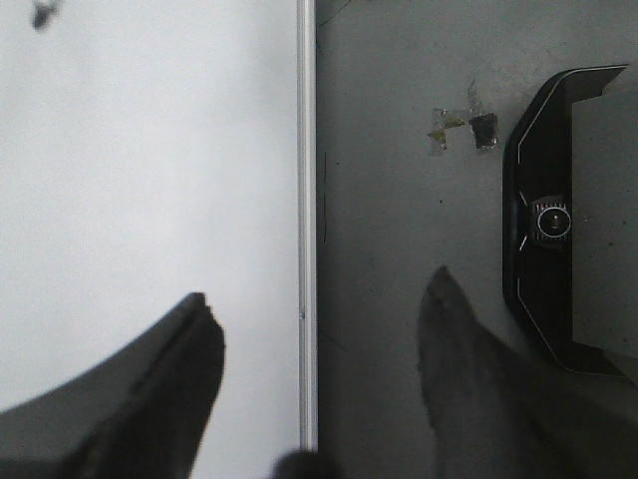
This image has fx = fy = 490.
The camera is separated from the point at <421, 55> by 101.3 centimeters.
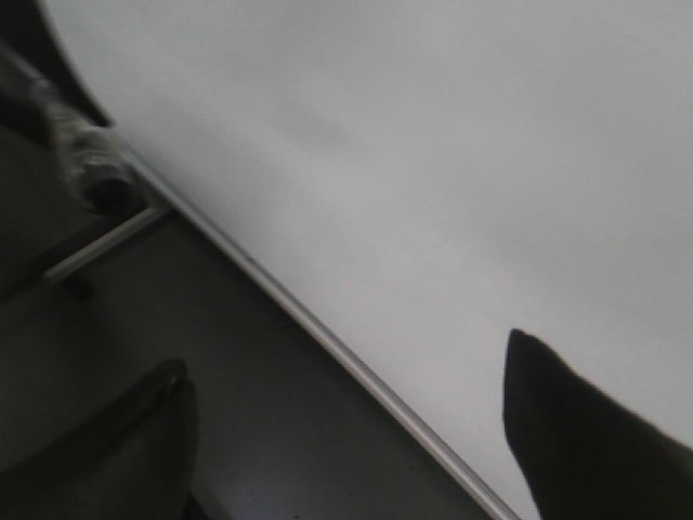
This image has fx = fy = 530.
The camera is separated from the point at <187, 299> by 121.1 centimeters.
